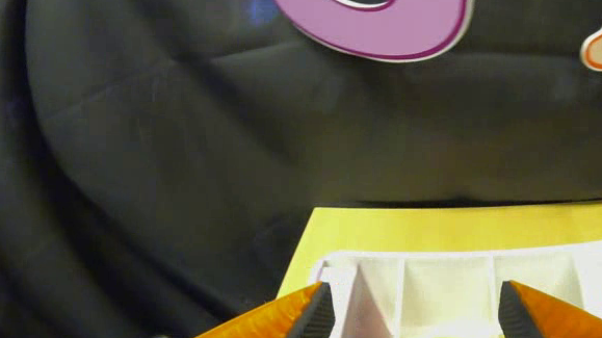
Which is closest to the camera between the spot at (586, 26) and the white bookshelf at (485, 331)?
The spot at (586, 26) sits closer.
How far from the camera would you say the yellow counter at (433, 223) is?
0.491 metres or so.
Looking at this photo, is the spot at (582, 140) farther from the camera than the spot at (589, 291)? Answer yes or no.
yes
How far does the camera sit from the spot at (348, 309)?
It's 0.248 metres away.
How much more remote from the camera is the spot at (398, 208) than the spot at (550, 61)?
Just about 0.270 metres.
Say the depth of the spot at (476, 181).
Estimated at 0.431 metres.
